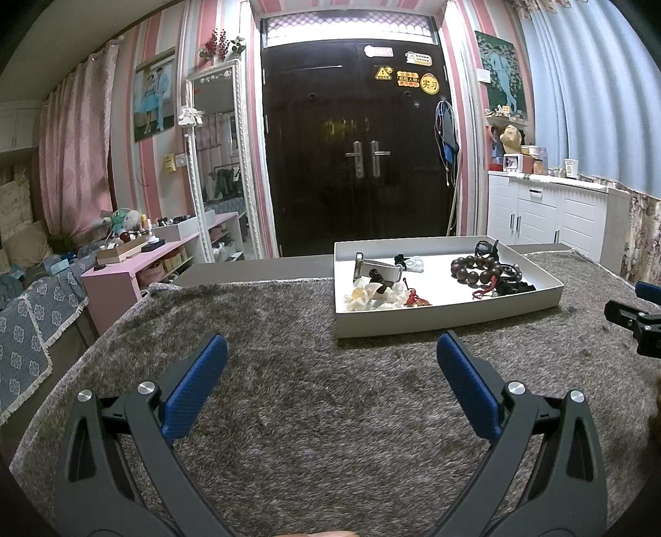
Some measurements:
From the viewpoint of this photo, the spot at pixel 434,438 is 14.4 cm away.
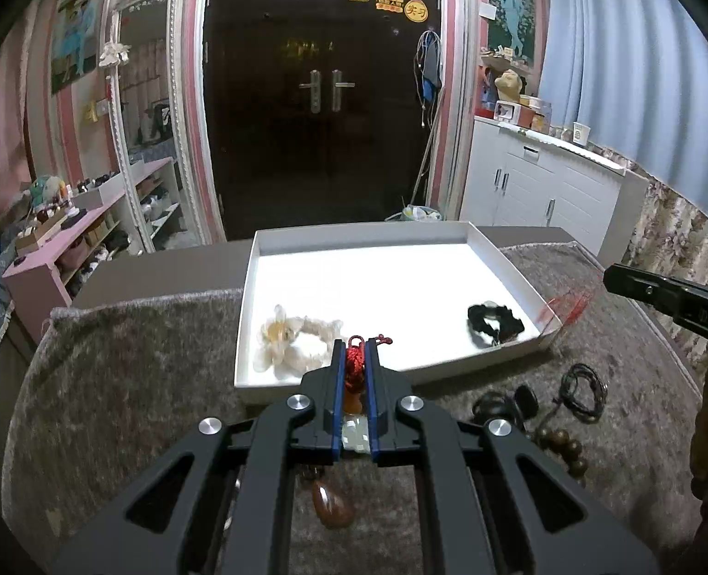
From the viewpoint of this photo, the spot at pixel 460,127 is 140.7 cm away.
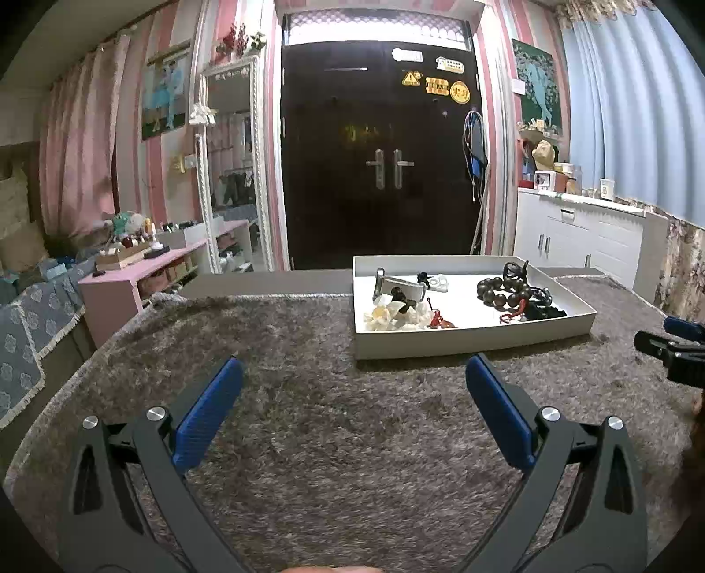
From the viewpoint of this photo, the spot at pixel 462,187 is 178.1 cm away.
